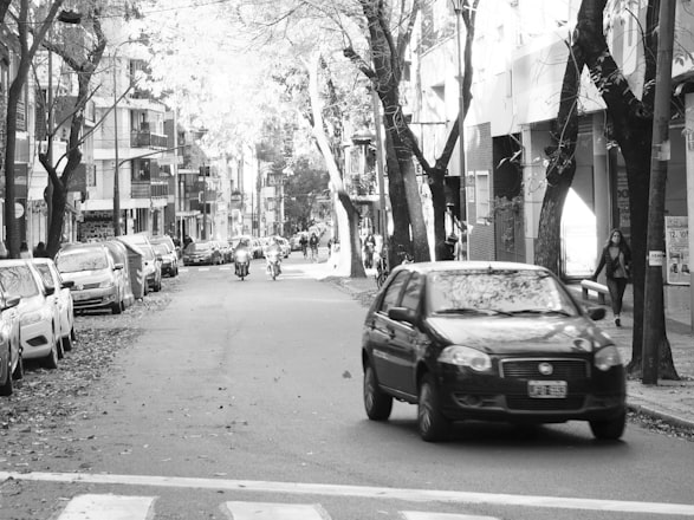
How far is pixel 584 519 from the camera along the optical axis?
9571 millimetres

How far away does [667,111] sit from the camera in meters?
17.7

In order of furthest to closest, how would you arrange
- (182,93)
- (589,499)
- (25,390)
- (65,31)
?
(182,93)
(65,31)
(25,390)
(589,499)

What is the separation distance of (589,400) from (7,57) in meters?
8.43

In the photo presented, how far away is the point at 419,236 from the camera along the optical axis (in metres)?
38.4

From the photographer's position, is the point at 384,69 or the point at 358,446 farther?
the point at 384,69

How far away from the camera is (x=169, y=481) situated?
11111 millimetres

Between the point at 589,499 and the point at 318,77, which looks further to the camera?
the point at 318,77

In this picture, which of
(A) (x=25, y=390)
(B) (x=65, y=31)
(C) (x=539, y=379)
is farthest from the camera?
(B) (x=65, y=31)

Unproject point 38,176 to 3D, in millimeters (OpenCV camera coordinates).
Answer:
(-12182, -3288, 57947)

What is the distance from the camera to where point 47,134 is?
41.3m

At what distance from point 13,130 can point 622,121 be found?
53.3ft

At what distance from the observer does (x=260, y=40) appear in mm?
39112

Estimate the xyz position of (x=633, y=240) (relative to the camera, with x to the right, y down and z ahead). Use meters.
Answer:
(3.62, -0.25, 19.04)

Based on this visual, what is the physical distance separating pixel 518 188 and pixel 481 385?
2902 centimetres

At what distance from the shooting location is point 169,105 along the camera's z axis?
63.0 meters

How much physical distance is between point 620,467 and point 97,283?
25.7 m

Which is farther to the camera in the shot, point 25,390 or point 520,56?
point 520,56

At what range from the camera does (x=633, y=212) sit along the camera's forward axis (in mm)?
18747

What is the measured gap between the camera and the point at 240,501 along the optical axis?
399 inches

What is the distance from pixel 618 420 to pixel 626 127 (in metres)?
6.04

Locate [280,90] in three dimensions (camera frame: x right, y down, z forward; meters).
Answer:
(-2.36, -6.07, 52.85)

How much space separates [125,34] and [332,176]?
34.5 ft
